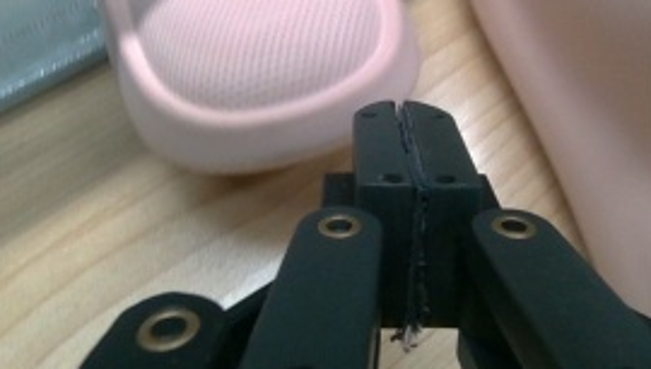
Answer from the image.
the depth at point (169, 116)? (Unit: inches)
Its depth is about 5.3 in.
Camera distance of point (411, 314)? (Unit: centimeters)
8.5 cm.
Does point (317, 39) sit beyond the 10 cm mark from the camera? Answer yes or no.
Yes.
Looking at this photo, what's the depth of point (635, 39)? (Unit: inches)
I'd estimate 4.7 in.
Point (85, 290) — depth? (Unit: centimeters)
I'd say 15.7 cm.
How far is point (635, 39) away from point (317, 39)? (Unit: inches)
About 3.1 in.
